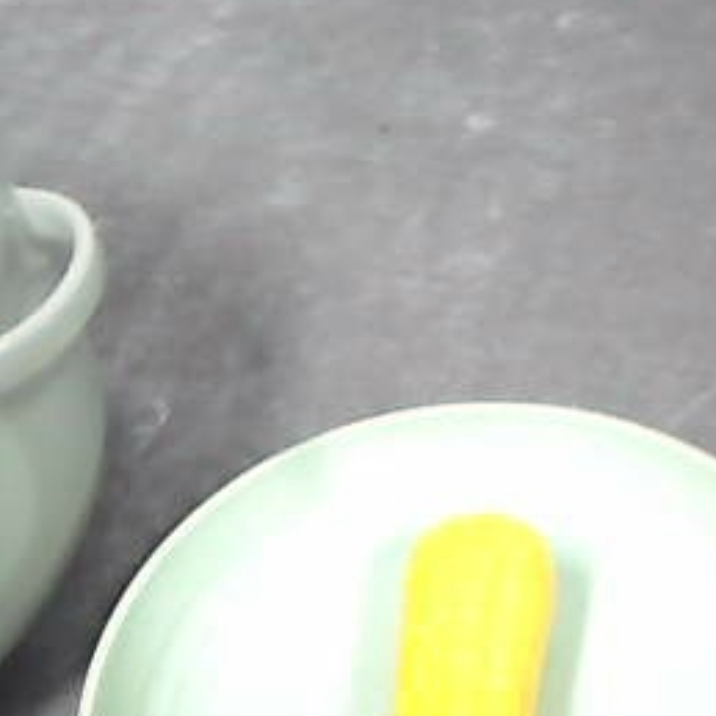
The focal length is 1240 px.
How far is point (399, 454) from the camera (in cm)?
37.3
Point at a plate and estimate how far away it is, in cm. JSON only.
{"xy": [711, 703], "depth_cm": 32.3}
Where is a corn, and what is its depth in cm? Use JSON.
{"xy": [476, 659], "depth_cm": 29.8}
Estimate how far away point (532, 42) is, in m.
0.55
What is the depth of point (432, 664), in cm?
29.9
